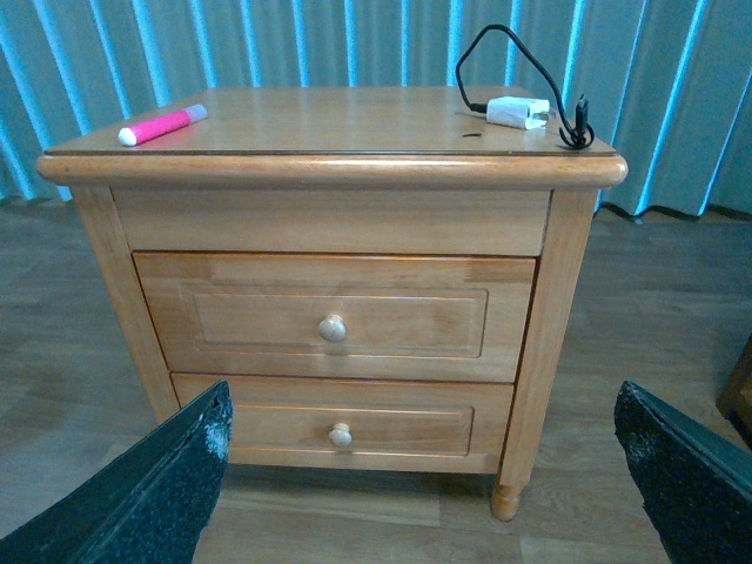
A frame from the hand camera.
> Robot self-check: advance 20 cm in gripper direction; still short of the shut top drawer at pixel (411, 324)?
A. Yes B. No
A
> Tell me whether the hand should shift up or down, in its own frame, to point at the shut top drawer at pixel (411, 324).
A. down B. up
A
